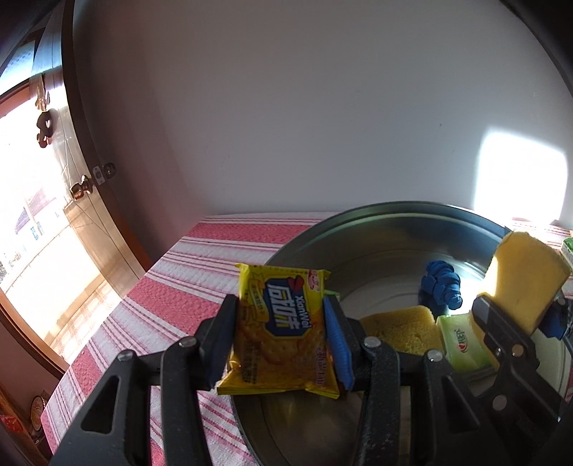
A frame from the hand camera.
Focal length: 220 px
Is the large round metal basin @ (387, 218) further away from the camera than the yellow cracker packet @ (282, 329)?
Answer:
yes
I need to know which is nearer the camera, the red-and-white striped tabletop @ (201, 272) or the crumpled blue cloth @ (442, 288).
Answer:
the crumpled blue cloth
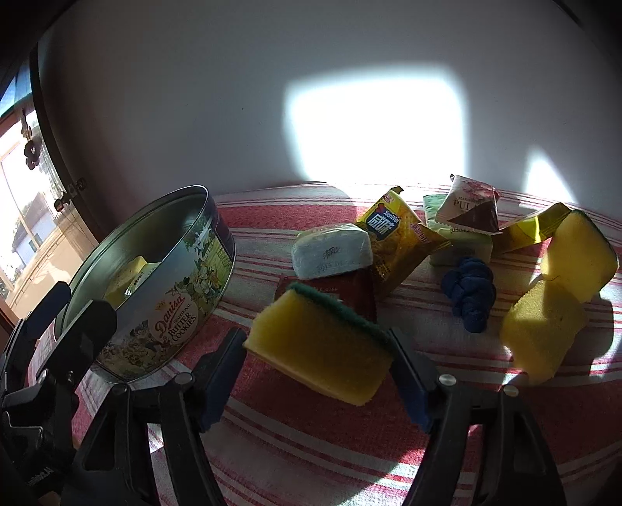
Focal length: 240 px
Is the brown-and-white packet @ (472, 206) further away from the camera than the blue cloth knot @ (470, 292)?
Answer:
yes
